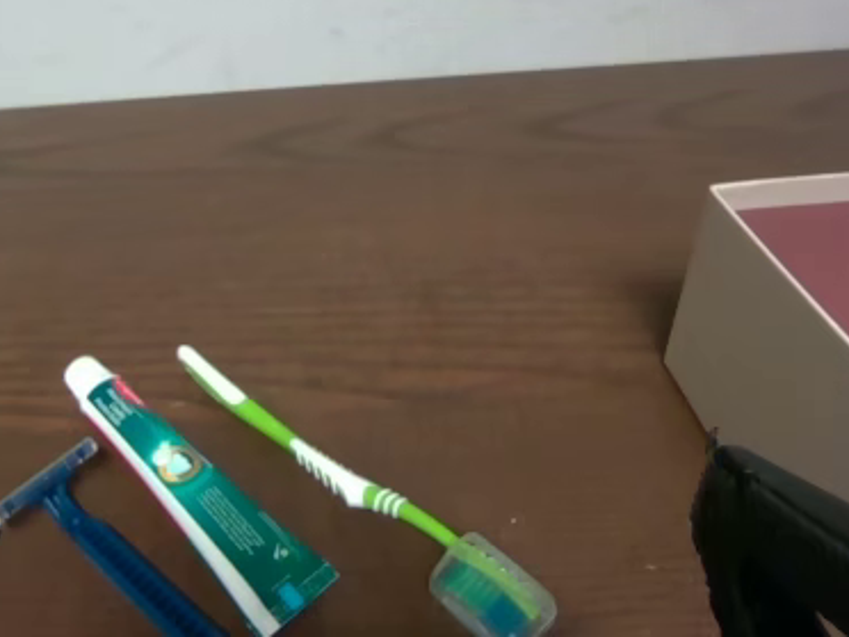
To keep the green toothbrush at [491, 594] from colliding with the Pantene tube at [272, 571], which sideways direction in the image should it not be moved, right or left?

Left.

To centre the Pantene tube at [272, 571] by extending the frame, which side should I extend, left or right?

Left.

